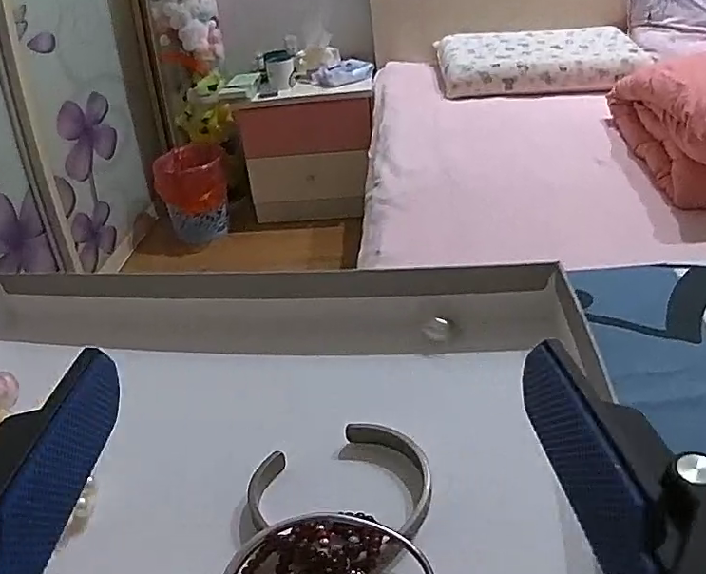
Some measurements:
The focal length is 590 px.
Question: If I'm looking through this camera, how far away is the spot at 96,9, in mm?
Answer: about 1677 mm

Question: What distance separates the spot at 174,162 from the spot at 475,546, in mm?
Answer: about 1947 mm

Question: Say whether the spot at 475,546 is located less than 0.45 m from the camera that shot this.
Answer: yes

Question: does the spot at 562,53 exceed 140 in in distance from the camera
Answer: no

